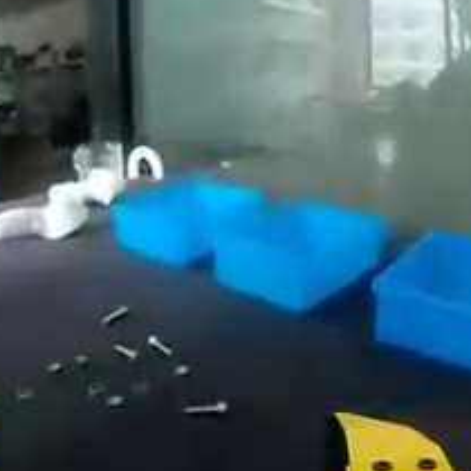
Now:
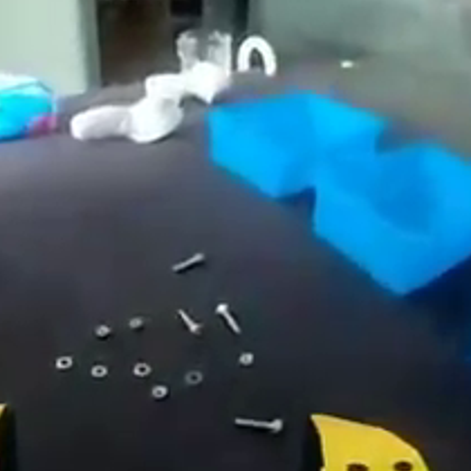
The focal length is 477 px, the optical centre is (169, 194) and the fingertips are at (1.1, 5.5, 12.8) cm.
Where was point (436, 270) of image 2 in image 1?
[329, 288]
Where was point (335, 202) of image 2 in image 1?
[233, 256]
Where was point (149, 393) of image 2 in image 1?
[106, 403]
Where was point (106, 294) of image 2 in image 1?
[47, 346]
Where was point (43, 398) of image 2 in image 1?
[11, 420]
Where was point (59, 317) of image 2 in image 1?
[7, 367]
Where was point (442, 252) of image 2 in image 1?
[333, 274]
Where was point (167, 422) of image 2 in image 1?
[126, 421]
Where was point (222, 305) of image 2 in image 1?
[152, 337]
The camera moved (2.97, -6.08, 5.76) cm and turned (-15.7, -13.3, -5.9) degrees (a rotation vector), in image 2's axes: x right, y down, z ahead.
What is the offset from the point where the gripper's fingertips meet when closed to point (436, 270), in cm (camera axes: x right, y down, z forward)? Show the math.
Match in image 1: (329, 288)
Lens distortion: significant, but it mostly cancels in the depth
Corrected for the turn = (329, 288) rotated by (15.7, 13.3, 5.9) degrees = (455, 182)
Shift in y = 182 − 270 = -88 px
Pixels from centre = 182 − 194 = -12 px
Depth = (focal length × move down − pixels from centre × move ahead) ÷ shift = (477 × (-6.08) − (-12) × 5.76) ÷ (-88) = (-2900.16 − (-69.12)) ÷ (-88) = -2831.04 ÷ (-88) = 32.2 cm
Right of the camera ≈ 20.5 cm
Down from the camera ≈ 5.9 cm
From the fingertips = (right, down, depth) − fingertips = (20.5, 5.9, 32.2) − (1.1, 5.5, 12.8) = (19.4, 0.4, 19.4) cm
Between the fingers? no
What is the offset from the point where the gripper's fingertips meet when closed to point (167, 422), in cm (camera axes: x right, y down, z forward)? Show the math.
Match in image 1: (126, 421)
Lens distortion: significant, but it mostly cancels in the depth
Corrected for the turn = (126, 421) rotated by (15.7, 13.3, 5.9) degrees = (222, 276)
Shift in y = 276 − 422 = -146 px
Pixels from centre = 276 − 194 = 82 px
Depth = (focal length × move down − pixels from centre × move ahead) ÷ shift = (477 × (-6.08) − 82 × 5.76) ÷ (-146) = (-2900.16 − 472.32) ÷ (-146) = -3372.48 ÷ (-146) = 23.1 cm
Right of the camera ≈ -0.1 cm
Down from the camera ≈ 12.1 cm
From the fingertips = (right, down, depth) − fingertips = (-0.1, 12.1, 23.1) − (1.1, 5.5, 12.8) = (-1.2, 6.6, 10.3) cm
Between the fingers? no
